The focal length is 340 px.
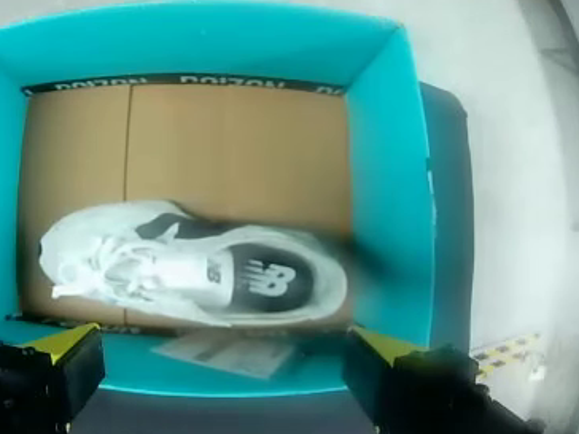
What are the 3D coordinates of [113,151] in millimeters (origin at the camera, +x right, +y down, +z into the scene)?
(-190, -72, 326)

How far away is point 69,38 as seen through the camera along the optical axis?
0.216 m

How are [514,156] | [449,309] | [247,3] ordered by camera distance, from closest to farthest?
1. [247,3]
2. [449,309]
3. [514,156]

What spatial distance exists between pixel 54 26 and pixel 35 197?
0.203 m

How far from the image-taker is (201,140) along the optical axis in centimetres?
34.7

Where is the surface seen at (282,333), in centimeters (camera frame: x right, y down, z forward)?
(-0.5, 12.1, 33.7)

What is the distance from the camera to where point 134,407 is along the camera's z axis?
12.68 inches

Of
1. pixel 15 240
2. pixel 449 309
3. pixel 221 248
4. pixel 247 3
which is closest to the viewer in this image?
pixel 247 3

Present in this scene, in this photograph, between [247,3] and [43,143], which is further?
[43,143]

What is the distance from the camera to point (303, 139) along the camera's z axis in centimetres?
37.0

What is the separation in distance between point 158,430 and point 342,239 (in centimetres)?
31.9

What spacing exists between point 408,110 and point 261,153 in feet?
0.549

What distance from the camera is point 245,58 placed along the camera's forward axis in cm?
29.7

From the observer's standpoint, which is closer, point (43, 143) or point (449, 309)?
point (43, 143)

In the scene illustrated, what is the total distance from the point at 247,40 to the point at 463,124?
34.2cm

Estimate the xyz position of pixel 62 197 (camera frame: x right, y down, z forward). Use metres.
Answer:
(-0.248, -0.021, 0.310)

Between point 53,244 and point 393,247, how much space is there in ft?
1.039

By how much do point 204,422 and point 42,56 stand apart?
442 millimetres

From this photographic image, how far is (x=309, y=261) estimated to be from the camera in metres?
0.271

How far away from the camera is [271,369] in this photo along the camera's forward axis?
243mm

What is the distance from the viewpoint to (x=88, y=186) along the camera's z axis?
0.318 meters

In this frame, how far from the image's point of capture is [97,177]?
32.1cm

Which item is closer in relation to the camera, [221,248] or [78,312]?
[221,248]
